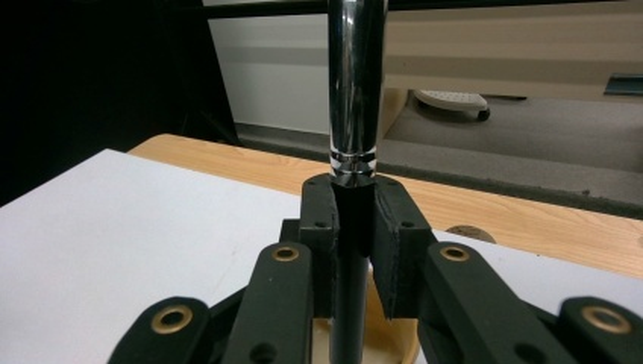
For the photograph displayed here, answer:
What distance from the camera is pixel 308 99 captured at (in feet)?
4.860

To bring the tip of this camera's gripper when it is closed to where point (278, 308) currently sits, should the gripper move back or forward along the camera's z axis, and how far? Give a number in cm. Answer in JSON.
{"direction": "back", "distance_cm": 5.8}

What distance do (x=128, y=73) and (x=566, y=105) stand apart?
2015mm

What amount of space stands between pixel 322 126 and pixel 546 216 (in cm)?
126.7

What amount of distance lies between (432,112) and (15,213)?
5.786ft

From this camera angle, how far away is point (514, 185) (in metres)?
1.252

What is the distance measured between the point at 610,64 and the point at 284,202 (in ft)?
3.865

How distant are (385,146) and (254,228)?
132.6 centimetres

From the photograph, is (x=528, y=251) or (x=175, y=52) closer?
(x=528, y=251)

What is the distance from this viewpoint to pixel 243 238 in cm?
32.8

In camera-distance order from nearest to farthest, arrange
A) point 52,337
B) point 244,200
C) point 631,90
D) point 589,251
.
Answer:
point 52,337, point 589,251, point 244,200, point 631,90

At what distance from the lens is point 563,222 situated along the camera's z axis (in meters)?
0.318

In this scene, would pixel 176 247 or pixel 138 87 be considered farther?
pixel 138 87

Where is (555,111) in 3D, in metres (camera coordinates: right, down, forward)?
(1.194, -0.358, 1.662)

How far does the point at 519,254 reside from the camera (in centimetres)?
27.1

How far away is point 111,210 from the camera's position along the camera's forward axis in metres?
0.395

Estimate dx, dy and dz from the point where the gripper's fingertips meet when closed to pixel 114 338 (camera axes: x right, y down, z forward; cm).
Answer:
(-16.9, 11.6, 14.2)

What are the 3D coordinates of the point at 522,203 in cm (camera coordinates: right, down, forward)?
(21.1, 2.3, 34.4)

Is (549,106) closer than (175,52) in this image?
No

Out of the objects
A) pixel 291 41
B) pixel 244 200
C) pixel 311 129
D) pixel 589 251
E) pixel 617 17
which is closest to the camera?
pixel 589 251

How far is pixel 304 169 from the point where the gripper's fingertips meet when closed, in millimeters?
338

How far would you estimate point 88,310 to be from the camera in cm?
27.9

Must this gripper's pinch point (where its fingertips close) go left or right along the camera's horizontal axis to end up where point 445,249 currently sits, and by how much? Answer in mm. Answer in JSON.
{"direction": "right", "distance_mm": 18}

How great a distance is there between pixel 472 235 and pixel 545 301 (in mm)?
89

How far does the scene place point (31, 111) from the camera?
34.98 inches

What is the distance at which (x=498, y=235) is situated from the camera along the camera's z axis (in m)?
0.313

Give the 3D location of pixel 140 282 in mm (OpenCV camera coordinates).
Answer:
(-164, 92, 297)
